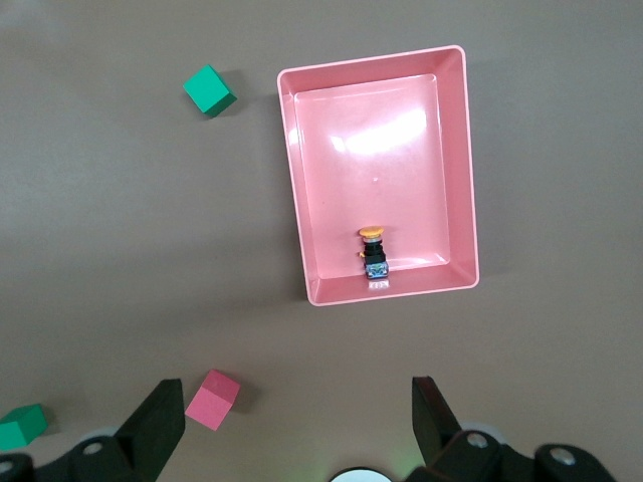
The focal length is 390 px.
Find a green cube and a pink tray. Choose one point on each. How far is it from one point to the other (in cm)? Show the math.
Green cube: pixel (206, 87), depth ≈ 55.1 cm
Pink tray: pixel (378, 141), depth ≈ 60.2 cm
Difference in the image plane ≈ 25.9 cm
Depth difference = 60.2 - 55.1 = 5.1 cm
Straight-line distance = sqrt(difference in the image plane^2 + depth difference^2) = sqrt(25.9^2 + 5.1^2) = 26.4 cm
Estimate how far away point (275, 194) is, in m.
0.626
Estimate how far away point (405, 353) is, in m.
0.672
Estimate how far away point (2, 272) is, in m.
0.669
